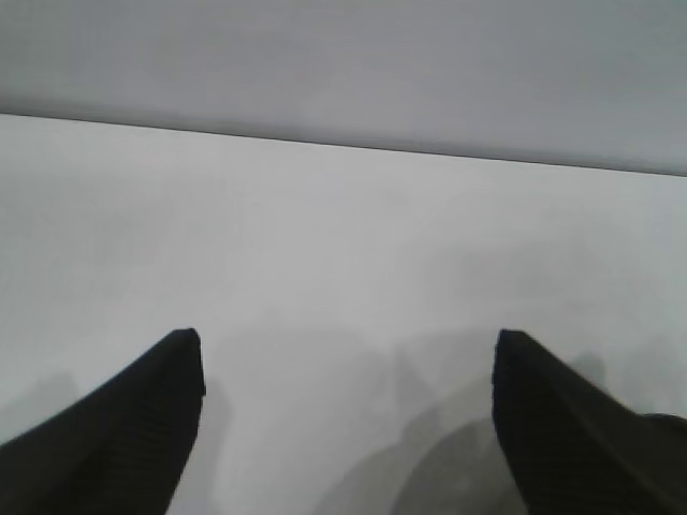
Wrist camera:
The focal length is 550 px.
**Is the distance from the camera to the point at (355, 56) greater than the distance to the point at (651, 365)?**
No

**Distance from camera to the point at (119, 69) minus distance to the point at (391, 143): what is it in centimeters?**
Around -11.3 centimetres, I think.

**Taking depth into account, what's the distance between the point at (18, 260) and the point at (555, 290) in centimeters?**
approx 34.7 centimetres

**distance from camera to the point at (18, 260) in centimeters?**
24.7 centimetres, roughly.

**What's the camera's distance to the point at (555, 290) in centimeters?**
41.8 centimetres.

